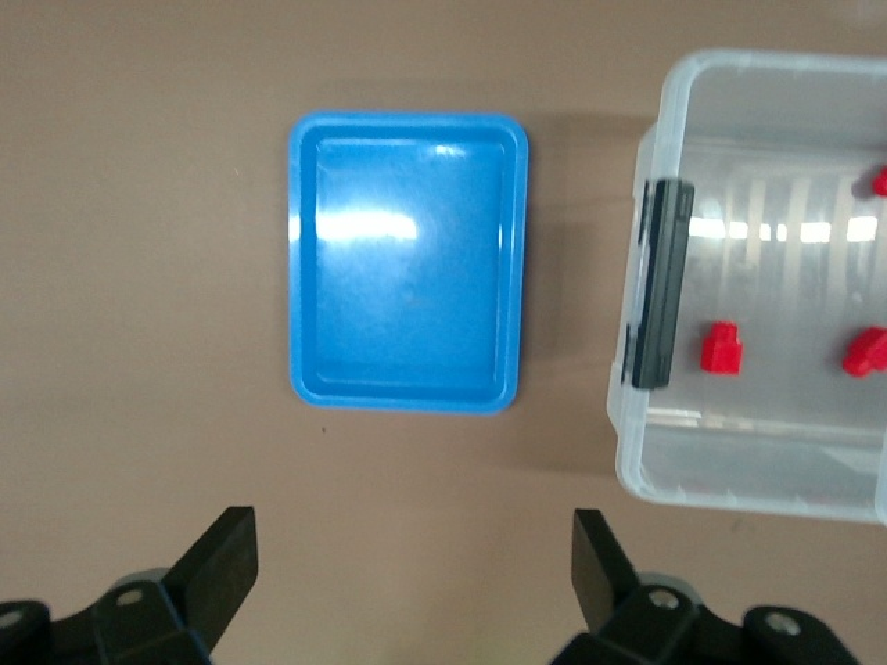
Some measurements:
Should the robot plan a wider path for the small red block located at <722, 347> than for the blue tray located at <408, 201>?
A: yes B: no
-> B
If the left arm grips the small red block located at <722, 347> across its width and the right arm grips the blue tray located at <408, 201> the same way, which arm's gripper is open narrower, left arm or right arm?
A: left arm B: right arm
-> A
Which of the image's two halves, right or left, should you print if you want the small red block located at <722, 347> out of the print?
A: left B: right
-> A
